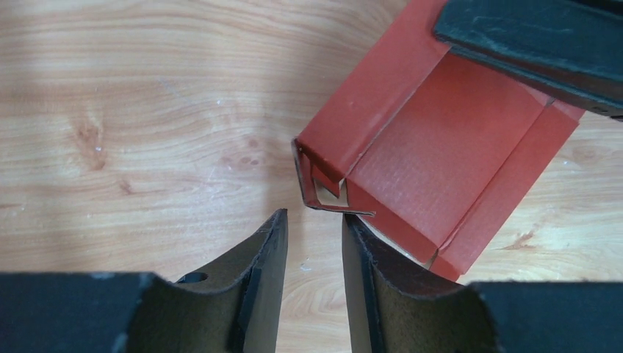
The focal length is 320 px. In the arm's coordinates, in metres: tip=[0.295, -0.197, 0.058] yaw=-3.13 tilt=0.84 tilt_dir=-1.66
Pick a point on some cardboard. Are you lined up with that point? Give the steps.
Cardboard: at (438, 137)
Going straight down, the gripper lands at: (305, 203)
Gap right in the image ≈ 0.067 m
Gap up in the image ≈ 0.039 m
Image right, in the arm's axes = (cos(yaw), sin(yaw)) = (cos(-3.13), sin(-3.13)) = (-1.000, -0.012)
Image up, in the arm's axes = (-sin(yaw), cos(yaw)) = (0.012, -1.000)
Move = gap right · image right + gap up · image up = 0.067 · (-1.000, -0.012) + 0.039 · (0.012, -1.000) = (-0.067, -0.040) m
Goal = tip + move = (0.295, -0.197) + (-0.067, -0.040) = (0.228, -0.237) m
Distance to move = √((-0.067)² + (-0.040)²) = 0.078 m
Lined up (within 0.02 m)? 0.078 ≥ 0.02, so no
